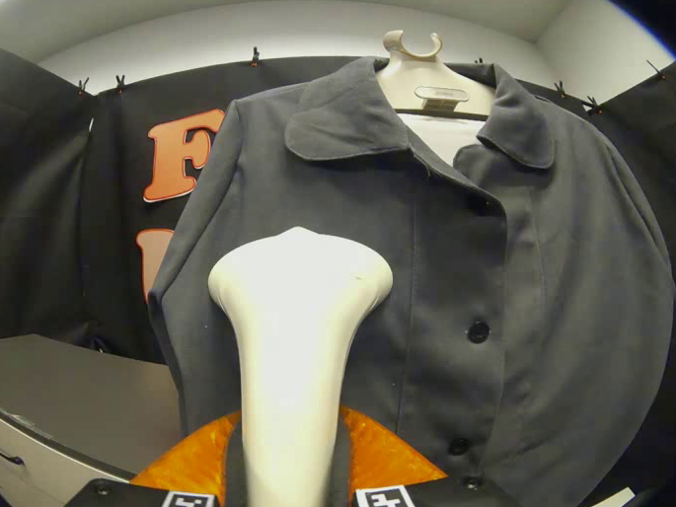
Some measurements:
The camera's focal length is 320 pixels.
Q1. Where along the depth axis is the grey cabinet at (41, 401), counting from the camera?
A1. About 9.2 inches

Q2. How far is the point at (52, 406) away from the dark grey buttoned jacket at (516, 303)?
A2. About 19.9 inches

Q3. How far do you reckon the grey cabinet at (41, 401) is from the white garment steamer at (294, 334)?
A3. About 16.1 inches

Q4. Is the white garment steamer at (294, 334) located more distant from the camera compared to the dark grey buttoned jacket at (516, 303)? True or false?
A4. False

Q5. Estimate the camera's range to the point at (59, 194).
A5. About 31.4 inches

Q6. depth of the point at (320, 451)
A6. About 3.8 inches

